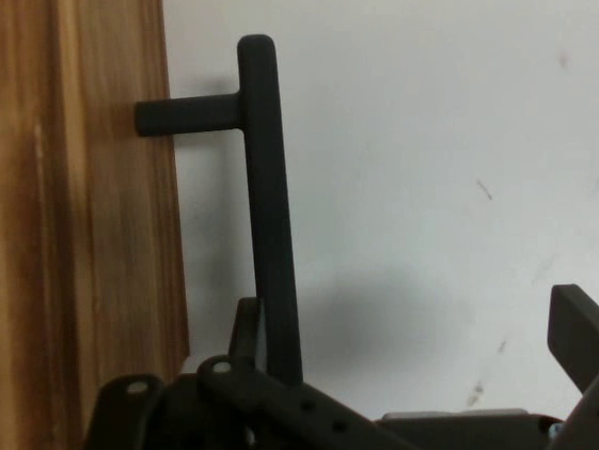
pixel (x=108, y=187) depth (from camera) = 0.21 m
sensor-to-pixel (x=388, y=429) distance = 0.12 m
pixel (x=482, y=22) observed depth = 0.30 m
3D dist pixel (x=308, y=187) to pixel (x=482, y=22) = 0.11 m
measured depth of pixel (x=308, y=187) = 0.30 m
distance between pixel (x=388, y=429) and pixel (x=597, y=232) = 0.21 m
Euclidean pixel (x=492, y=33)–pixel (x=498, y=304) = 0.12 m
